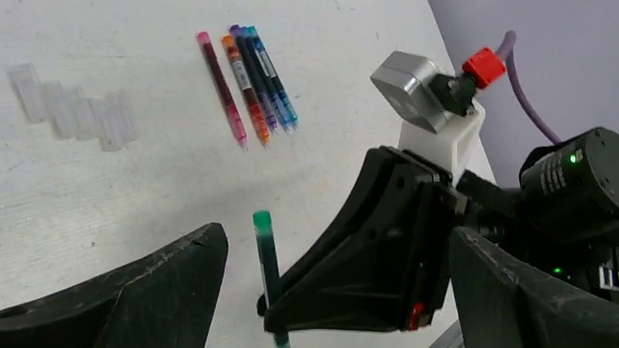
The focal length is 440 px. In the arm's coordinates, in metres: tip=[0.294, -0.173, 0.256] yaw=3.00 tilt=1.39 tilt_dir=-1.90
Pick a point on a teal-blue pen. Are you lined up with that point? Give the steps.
Teal-blue pen: at (261, 47)
Spot straight below the gripper: (96, 312)
Gap right in the image ≈ 0.095 m
Gap up in the image ≈ 0.286 m
Image right, in the arm's axes = (cos(yaw), sin(yaw)) = (cos(3.00), sin(3.00)) = (-0.990, 0.141)
Image up, in the arm's axes = (-sin(yaw), cos(yaw)) = (-0.141, -0.990)
Move = gap right × image right + gap up × image up = 0.095 × (-0.990, 0.141) + 0.286 × (-0.141, -0.990) = (-0.134, -0.270) m
Target = tip + move = (0.294, -0.173) + (-0.134, -0.270) = (0.160, -0.443) m
Distance to move = √((-0.134)² + (-0.270)²) = 0.301 m
Lined up (within 0.02 m)? 0.301 ≥ 0.02, so no
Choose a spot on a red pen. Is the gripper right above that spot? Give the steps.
Red pen: at (233, 115)
Spot straight below the gripper: (96, 312)
Gap right in the image ≈ 0.076 m
Gap up in the image ≈ 0.194 m
Image right, in the arm's axes = (cos(yaw), sin(yaw)) = (cos(3.00), sin(3.00)) = (-0.990, 0.141)
Image up, in the arm's axes = (-sin(yaw), cos(yaw)) = (-0.141, -0.990)
Move = gap right × image right + gap up × image up = 0.076 × (-0.990, 0.141) + 0.194 × (-0.141, -0.990) = (-0.103, -0.181) m
Target = tip + move = (0.294, -0.173) + (-0.103, -0.181) = (0.191, -0.354) m
Distance to move = √((-0.103)² + (-0.181)²) = 0.208 m
Lined up (within 0.02 m)? 0.208 ≥ 0.02, so no
